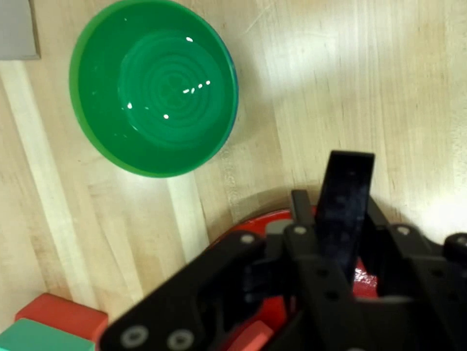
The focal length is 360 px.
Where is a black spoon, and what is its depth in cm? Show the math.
Location: (347, 171)
Edge pixels: (316, 210), (363, 219)
Span in pixels = √((363 - 316)² + (219 - 210)²) = 48 px
True span ≈ 2.0 cm
Distance from the camera = focal length × true span / span in pixels = 360 × 2.0 / 48 = 15.0 cm
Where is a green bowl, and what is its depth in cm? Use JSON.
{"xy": [153, 92], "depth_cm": 28.8}
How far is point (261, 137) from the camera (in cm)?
29.7
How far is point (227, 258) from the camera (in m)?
0.108
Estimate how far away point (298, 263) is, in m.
0.101
